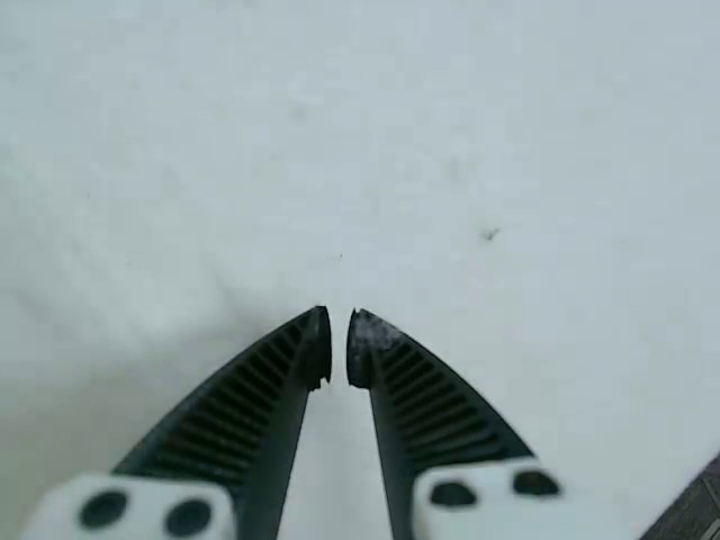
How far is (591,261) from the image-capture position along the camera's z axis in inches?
7.60

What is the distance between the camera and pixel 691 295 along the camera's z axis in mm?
209

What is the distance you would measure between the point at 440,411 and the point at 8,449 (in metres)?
0.11

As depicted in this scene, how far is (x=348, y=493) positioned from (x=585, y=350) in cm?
10.2

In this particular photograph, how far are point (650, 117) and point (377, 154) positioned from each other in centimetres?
12.1

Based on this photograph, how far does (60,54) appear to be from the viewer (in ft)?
0.45

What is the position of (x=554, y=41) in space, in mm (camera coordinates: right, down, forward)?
(69, -87, 192)

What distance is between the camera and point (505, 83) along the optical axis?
0.18 m

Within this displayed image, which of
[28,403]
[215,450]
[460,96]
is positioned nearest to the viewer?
[215,450]

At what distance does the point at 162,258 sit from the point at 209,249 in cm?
1.3

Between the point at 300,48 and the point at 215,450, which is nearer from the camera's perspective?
the point at 215,450

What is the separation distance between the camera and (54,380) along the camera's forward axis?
13.1 cm

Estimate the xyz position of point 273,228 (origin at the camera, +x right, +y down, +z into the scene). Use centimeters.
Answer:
(-2.9, -1.3, 15.3)

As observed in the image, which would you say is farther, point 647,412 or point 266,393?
point 647,412

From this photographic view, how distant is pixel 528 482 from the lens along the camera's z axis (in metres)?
0.08

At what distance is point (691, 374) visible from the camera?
20.9 centimetres

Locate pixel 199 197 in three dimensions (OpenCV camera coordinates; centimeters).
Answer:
(-4.9, -2.1, 14.6)

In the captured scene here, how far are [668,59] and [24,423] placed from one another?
25.9 cm

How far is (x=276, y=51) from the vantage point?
15.5 centimetres

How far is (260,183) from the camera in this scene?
15.1cm

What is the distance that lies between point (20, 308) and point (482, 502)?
0.12 metres

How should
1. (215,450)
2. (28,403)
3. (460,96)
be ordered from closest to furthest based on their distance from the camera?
(215,450), (28,403), (460,96)
